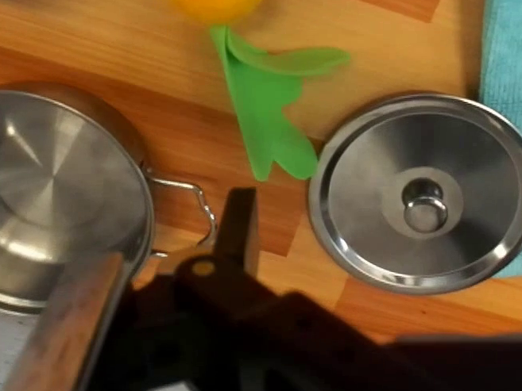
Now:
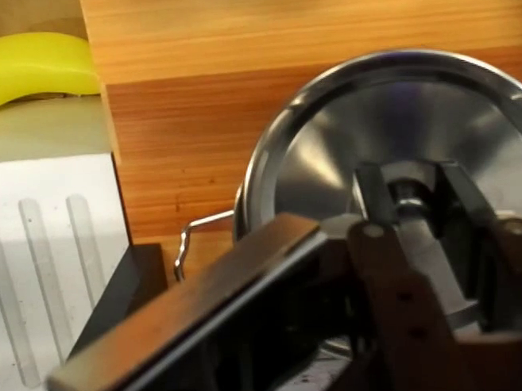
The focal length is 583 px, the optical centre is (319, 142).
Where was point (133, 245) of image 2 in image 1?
out of view
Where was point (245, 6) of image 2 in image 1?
out of view
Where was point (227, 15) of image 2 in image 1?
out of view
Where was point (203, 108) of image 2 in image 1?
out of view
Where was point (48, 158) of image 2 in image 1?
out of view
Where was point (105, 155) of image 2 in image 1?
out of view
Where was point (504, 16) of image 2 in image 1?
[189, 76]
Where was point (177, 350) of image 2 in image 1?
on the gripper
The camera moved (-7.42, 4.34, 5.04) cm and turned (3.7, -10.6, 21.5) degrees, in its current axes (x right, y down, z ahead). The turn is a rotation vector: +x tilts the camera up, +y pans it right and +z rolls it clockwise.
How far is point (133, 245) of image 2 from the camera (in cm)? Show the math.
Match in image 1: out of view, so can't triangulate
Depth by eye ~ 22.4 cm
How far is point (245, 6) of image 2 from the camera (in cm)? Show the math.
Match in image 1: out of view, so can't triangulate
Depth by eye ~ 19.4 cm
